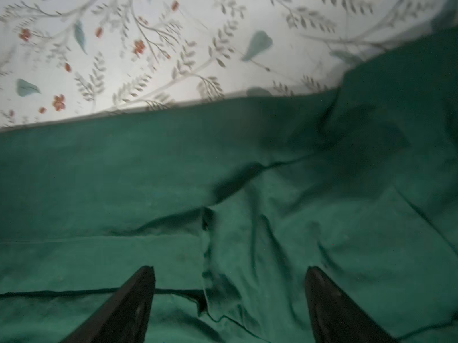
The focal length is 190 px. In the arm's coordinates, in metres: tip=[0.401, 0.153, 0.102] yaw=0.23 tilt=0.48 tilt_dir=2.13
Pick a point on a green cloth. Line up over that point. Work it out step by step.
Green cloth: pixel (199, 175)
Where the gripper would land: (243, 227)
Offset right in the picture ≈ -0.044 m
Offset up in the picture ≈ 0.042 m
Picture right, in the arm's axes = (cos(yaw), sin(yaw)) = (cos(0.23), sin(0.23)) = (0.974, 0.228)
Picture up, in the arm's axes = (-sin(yaw), cos(yaw)) = (-0.228, 0.974)
Move = offset right × picture right + offset up × picture up = -0.044 × (0.974, 0.228) + 0.042 × (-0.228, 0.974) = (-0.052, 0.031) m
Goal = tip + move = (0.401, 0.153) + (-0.052, 0.031) = (0.349, 0.184) m
Distance to move = √((-0.052)² + 0.031²) = 0.061 m
Lined up to begin with (within 0.02 m)? 0.061 ≥ 0.02, so no
